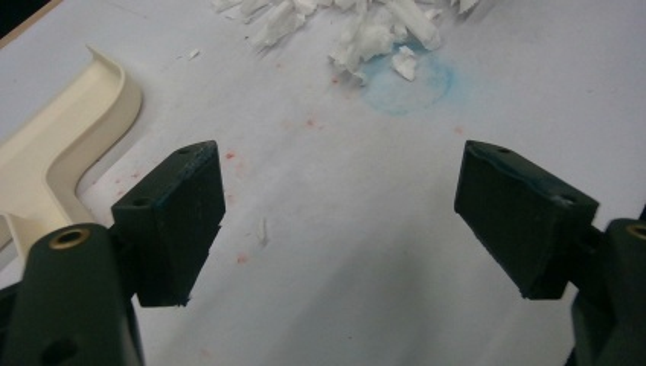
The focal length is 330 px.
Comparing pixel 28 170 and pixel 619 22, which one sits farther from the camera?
pixel 28 170

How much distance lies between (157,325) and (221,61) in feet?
0.527

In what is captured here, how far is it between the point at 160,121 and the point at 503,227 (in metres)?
0.195

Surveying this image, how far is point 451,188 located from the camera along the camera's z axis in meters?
0.133

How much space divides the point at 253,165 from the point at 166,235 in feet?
0.311

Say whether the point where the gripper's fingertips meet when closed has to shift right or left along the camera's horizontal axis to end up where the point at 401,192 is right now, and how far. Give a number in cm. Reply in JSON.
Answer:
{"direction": "right", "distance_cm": 2.8}

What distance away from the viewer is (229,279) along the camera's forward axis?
14.0 centimetres

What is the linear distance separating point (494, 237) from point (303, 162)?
0.305 feet

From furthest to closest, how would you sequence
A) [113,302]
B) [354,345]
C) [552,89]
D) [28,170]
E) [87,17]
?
[87,17]
[28,170]
[552,89]
[354,345]
[113,302]

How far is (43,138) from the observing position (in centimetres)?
22.6

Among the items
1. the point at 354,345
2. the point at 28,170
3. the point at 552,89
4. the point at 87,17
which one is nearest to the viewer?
the point at 354,345

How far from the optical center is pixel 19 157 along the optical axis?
223 millimetres

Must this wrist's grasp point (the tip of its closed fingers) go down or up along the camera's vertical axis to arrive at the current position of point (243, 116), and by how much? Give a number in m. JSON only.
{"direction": "up", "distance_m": 0.033}

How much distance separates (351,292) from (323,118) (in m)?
0.087

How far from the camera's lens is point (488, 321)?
0.354 feet

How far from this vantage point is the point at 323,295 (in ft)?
0.414

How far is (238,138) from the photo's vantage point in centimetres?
17.9

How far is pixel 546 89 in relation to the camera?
0.470ft

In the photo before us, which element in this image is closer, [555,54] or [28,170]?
[555,54]

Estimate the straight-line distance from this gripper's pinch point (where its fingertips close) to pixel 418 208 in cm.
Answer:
4.4

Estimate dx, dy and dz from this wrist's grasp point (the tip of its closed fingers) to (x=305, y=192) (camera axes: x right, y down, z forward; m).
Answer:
(-0.013, 0.009, 0.043)

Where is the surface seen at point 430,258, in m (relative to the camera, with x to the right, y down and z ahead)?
(0.040, 0.028, 0.122)

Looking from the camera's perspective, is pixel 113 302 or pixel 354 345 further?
pixel 354 345

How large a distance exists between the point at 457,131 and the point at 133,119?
190 millimetres

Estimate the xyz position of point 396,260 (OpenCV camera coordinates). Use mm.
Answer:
(28, 29, 125)

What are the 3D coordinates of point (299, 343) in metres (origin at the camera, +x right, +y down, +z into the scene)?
(-0.009, 0.058, 0.120)

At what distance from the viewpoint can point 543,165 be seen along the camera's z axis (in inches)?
5.03
